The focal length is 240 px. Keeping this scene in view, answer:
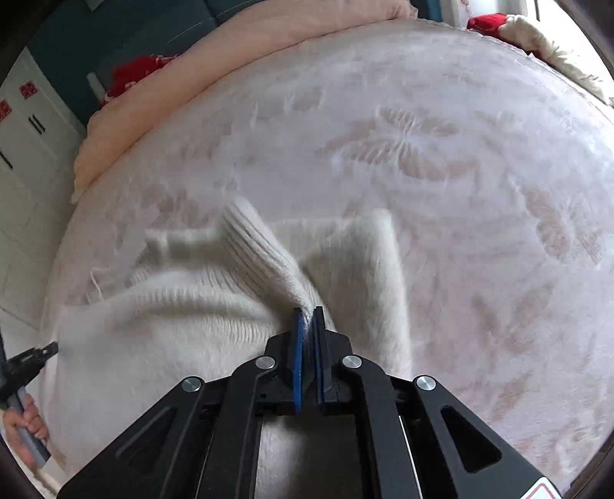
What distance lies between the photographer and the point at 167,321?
152 mm

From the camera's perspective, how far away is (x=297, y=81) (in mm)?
344

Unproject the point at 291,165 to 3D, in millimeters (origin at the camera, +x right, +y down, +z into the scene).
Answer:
(-18, -89, 213)

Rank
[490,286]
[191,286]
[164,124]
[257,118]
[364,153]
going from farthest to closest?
[164,124], [257,118], [364,153], [191,286], [490,286]

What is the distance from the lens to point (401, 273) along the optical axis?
0.439 feet

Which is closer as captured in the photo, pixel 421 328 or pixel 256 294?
pixel 421 328

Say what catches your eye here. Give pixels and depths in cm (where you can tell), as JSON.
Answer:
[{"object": "fringed cream throw", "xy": [544, 42]}, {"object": "peach blanket", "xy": [215, 65], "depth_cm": 59.2}, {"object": "dark teal wall", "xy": [114, 30]}, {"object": "red cloth", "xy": [134, 73]}, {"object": "pale pink bedspread", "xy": [441, 184], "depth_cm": 15.4}]

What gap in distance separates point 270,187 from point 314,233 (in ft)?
0.256

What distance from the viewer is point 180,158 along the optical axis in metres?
0.320

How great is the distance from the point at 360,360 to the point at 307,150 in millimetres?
201

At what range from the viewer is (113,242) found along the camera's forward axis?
27.9cm

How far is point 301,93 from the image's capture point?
0.305 meters

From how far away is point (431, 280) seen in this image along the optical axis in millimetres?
126

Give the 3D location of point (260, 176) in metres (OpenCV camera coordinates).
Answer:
(-0.049, -0.081, 0.219)

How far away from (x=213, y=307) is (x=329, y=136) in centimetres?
19.2

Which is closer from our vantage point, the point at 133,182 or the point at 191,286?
the point at 191,286

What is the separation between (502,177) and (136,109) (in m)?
1.049

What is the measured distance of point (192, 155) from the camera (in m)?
0.307
